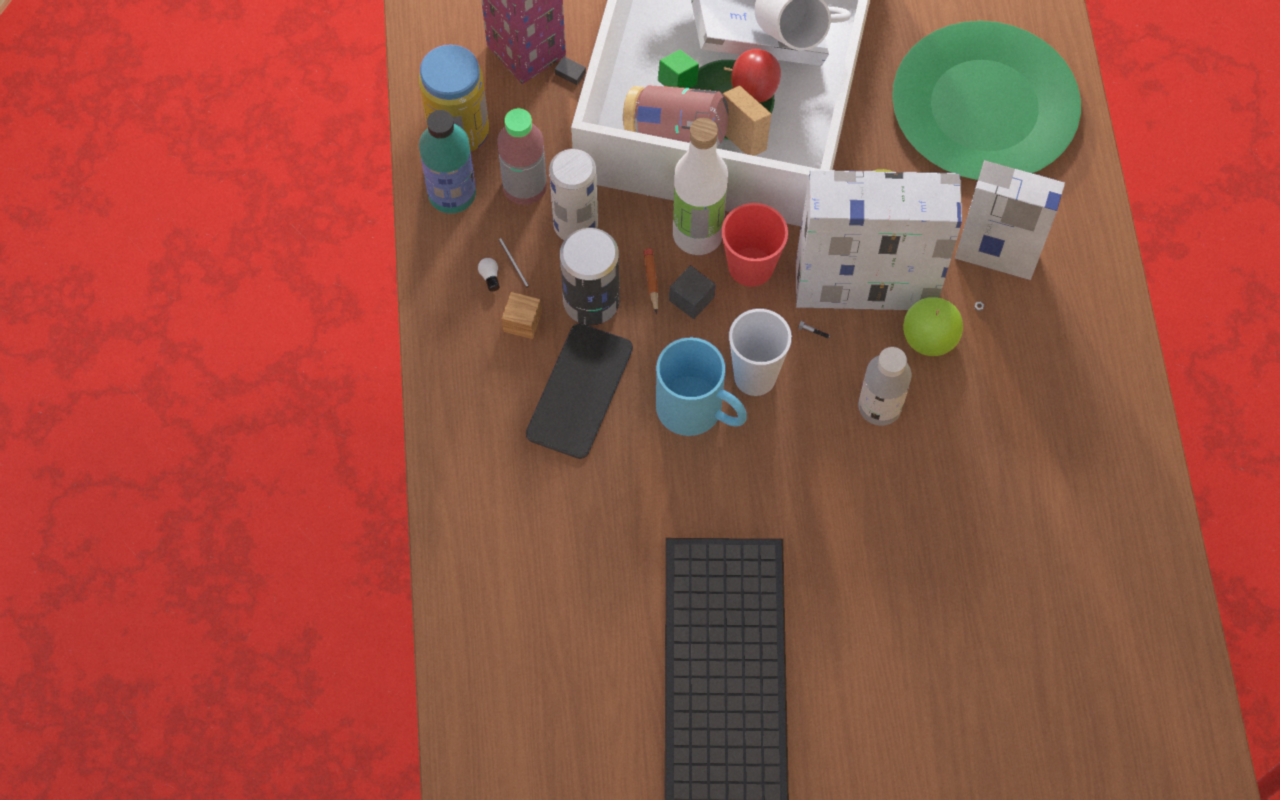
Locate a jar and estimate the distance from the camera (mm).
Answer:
(455,90), 2307 mm

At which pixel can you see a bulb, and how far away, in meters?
[489, 273], 2.340 meters

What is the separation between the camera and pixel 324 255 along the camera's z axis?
340.4 centimetres

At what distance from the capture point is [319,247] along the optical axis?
3.41 metres

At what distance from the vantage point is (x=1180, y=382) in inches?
130.24

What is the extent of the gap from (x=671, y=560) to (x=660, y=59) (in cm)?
66.1

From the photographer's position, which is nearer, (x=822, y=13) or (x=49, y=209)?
(x=822, y=13)

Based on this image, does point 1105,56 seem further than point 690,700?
Yes

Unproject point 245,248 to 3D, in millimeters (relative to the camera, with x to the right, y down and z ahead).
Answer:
(-672, -258, 3410)

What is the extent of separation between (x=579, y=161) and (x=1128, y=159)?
1.53 meters

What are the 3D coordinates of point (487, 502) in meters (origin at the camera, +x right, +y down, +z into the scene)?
(-0.171, 0.115, 2.244)

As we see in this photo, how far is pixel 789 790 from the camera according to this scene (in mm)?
2111

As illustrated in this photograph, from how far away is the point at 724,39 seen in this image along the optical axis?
2.39m

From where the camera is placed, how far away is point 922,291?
7.539 ft

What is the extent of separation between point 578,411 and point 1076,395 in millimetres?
572

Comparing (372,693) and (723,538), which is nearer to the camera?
(723,538)

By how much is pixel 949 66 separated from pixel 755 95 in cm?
26.6

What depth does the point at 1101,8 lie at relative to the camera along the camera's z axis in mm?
3612

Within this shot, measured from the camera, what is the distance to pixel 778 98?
2458mm
